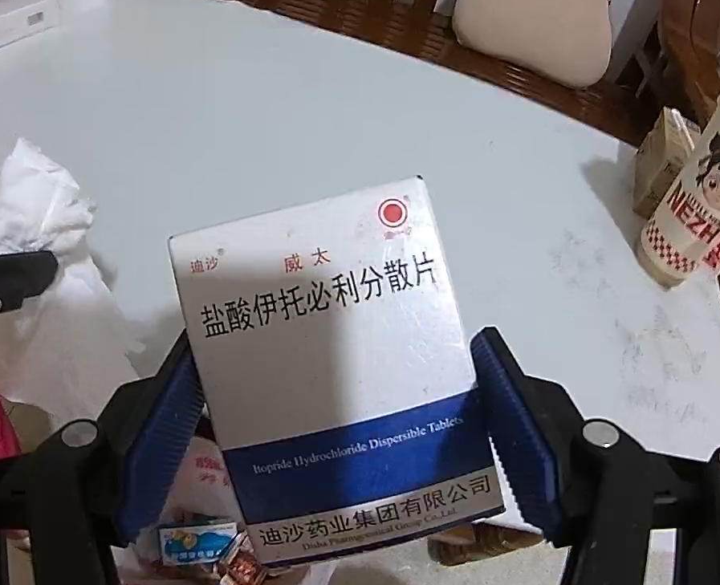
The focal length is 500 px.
Distance from the plastic trash bag @ x=216, y=583 to the surface at x=526, y=584 (centimetres)? Format: JSON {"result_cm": 49.5}
Work out how far the plastic trash bag @ x=216, y=583 is from the camera's viewpoint. Report lengths in centimetres. Format: JSON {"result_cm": 57.5}
Is the camera closer to the surface at x=550, y=68 than to the surface at x=240, y=82? Format: JSON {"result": false}
Quick one: depth of the surface at x=18, y=220 (centimetres)? Format: JSON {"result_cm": 13.9}
